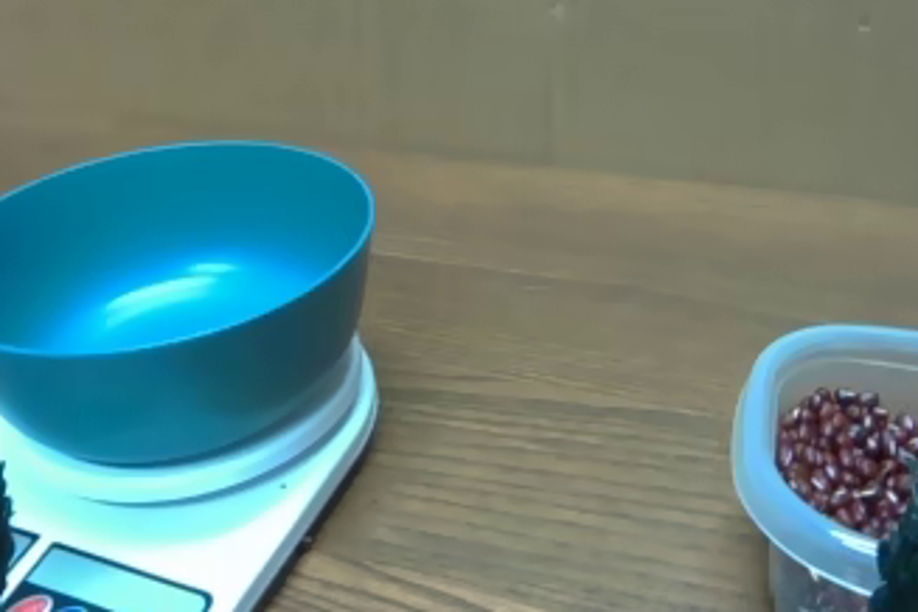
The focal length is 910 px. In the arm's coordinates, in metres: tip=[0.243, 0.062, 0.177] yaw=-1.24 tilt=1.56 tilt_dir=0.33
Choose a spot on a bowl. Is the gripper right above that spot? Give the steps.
Bowl: pixel (153, 293)
Going straight down, the gripper lands: below the picture
Offset right in the picture ≈ -0.148 m
Offset up in the picture ≈ 0.288 m
Picture right, in the arm's axes = (cos(yaw), sin(yaw)) = (cos(-1.24), sin(-1.24)) = (0.325, -0.946)
Picture up, in the arm's axes = (-sin(yaw), cos(yaw)) = (0.946, 0.325)
Move = offset right × picture right + offset up × picture up = -0.148 × (0.325, -0.946) + 0.288 × (0.946, 0.325) = (0.224, 0.234) m
Target = tip + move = (0.243, 0.062) + (0.224, 0.234) = (0.467, 0.296) m
Distance to move = √(0.224² + 0.234²) = 0.324 m
Lined up (within 0.02 m)? 0.324 ≥ 0.02, so no
